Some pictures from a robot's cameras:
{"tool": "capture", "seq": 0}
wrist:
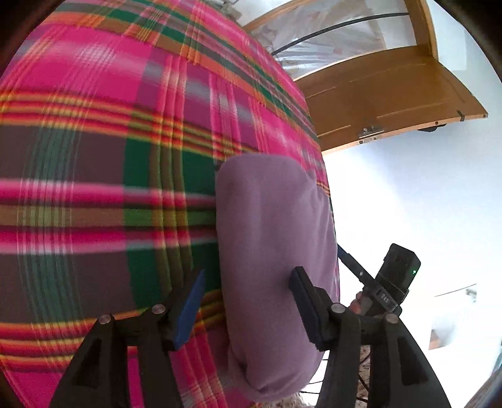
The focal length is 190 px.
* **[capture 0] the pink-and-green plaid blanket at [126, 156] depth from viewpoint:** 4.1 inches
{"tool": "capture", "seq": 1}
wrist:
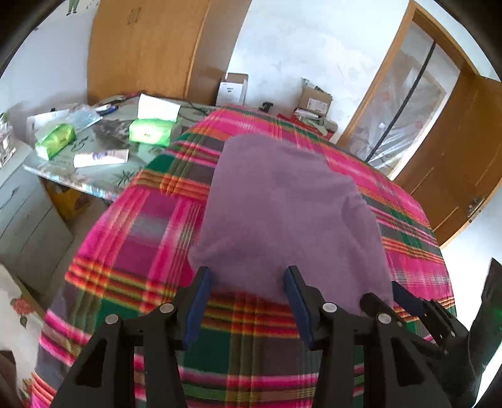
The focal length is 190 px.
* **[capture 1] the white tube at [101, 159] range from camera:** 13.9 inches
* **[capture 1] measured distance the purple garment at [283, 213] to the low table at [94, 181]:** 16.6 inches
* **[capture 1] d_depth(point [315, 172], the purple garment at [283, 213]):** 2.3 inches
